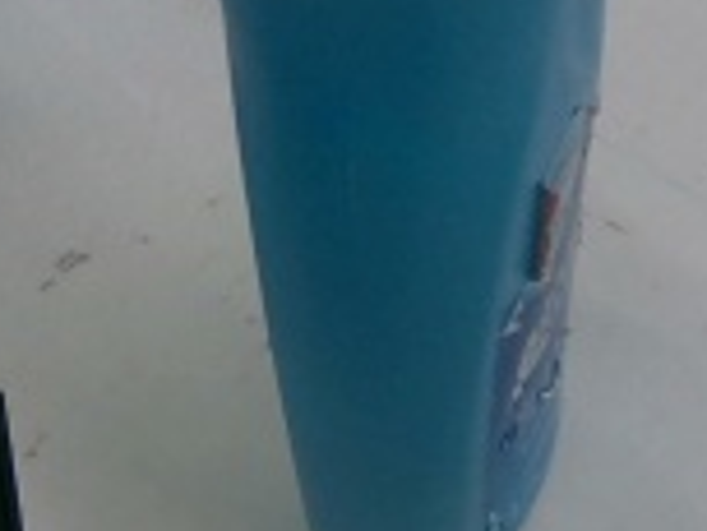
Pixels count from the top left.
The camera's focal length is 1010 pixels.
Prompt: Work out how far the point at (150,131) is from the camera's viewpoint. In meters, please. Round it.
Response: Approximately 0.31 m

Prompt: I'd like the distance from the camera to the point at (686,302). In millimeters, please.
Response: Approximately 260 mm

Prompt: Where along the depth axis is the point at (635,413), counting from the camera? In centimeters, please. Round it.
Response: Approximately 24 cm

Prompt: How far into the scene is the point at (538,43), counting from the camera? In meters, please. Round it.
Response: Approximately 0.12 m

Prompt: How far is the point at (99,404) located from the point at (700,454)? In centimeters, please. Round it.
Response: Approximately 15 cm

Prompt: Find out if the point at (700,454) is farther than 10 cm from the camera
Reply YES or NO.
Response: YES

